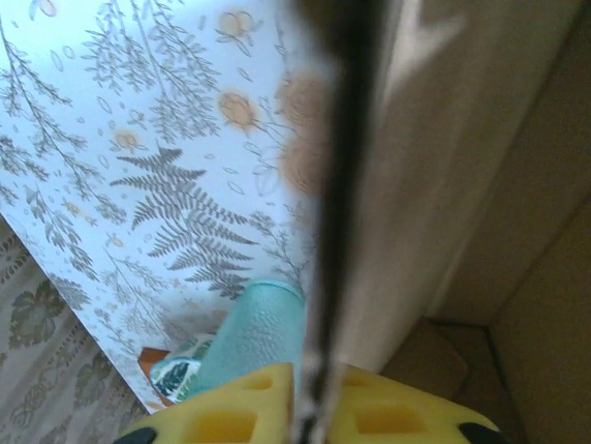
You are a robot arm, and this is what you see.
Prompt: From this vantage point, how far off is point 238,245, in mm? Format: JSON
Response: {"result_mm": 303}

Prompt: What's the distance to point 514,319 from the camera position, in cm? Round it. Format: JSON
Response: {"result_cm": 26}

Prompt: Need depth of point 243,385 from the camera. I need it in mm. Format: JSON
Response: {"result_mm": 77}

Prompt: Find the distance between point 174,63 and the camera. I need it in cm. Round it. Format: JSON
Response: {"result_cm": 21}

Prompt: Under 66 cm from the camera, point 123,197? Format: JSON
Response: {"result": true}

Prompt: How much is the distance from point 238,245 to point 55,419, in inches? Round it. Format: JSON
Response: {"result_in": 13}

